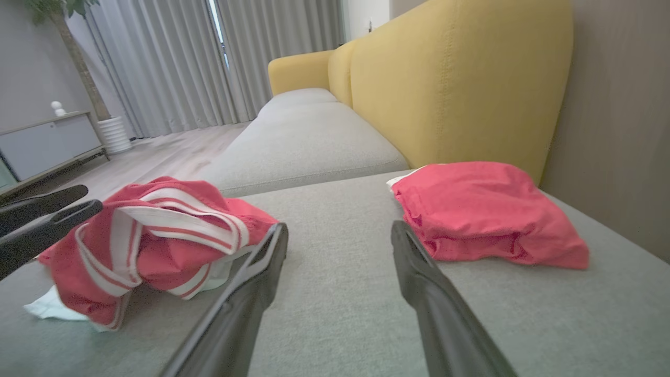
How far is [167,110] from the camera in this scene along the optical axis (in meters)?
3.312

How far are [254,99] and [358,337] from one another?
3.707m

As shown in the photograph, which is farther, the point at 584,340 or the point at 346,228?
the point at 346,228

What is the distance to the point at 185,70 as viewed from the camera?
3.144 metres

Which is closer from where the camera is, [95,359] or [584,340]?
[584,340]

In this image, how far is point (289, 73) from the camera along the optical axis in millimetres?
2534

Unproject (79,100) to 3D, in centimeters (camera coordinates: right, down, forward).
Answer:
(-269.3, -114.3, 259.0)

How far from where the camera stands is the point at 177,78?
317.2 cm

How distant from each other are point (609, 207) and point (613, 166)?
0.271 ft

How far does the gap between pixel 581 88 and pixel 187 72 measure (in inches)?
150.68

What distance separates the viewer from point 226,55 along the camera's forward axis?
3133 mm

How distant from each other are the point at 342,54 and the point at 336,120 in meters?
0.976

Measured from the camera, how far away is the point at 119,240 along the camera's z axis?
0.204 metres

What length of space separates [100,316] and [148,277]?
48 mm

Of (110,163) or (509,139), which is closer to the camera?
(509,139)

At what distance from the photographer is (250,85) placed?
3307mm

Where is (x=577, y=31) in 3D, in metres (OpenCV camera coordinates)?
(0.497, -0.365, 0.498)

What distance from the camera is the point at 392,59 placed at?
0.731 metres

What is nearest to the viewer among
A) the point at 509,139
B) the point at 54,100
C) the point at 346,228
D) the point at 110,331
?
the point at 110,331

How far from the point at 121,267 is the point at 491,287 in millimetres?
307

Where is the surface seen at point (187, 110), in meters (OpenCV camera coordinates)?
(-1.937, -1.295, 3.351)

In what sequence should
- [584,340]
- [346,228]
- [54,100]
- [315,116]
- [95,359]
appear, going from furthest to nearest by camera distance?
1. [54,100]
2. [315,116]
3. [346,228]
4. [95,359]
5. [584,340]

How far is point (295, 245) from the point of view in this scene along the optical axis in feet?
0.943
